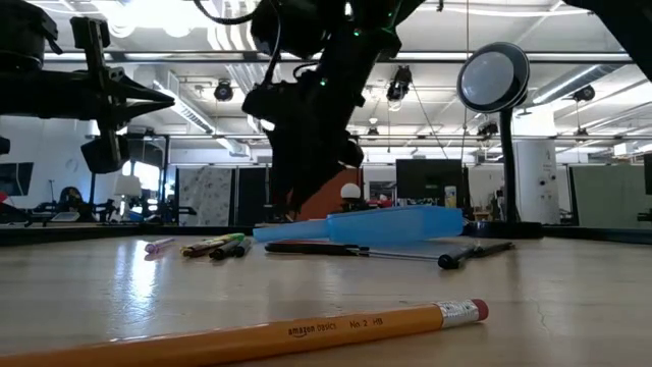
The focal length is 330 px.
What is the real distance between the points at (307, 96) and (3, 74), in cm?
35.4
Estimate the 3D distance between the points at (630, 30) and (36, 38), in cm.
69.8
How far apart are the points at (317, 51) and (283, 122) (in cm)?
14.0
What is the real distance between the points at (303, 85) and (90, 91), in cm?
28.0
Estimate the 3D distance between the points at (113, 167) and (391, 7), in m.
0.400
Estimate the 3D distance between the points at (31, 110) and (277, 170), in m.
0.318
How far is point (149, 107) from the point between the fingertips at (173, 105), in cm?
3.0
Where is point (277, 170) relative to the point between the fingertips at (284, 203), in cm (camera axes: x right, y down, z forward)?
-0.4, -3.5, -2.9
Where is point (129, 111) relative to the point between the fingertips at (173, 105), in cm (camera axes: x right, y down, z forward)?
-4.3, 1.4, -2.6
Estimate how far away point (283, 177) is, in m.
0.341
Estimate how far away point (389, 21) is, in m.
0.377
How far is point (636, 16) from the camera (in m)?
0.363
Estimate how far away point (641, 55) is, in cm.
38.1
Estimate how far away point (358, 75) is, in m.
0.345
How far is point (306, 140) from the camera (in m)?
0.318
